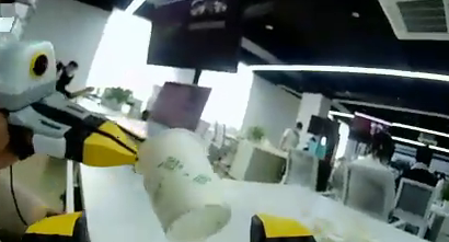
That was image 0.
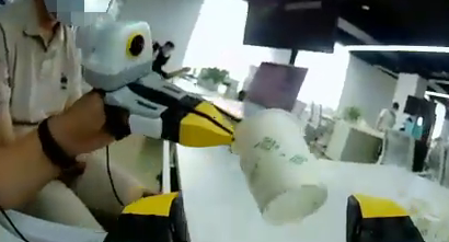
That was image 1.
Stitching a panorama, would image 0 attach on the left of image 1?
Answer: no
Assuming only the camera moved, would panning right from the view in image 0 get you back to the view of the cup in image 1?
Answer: no
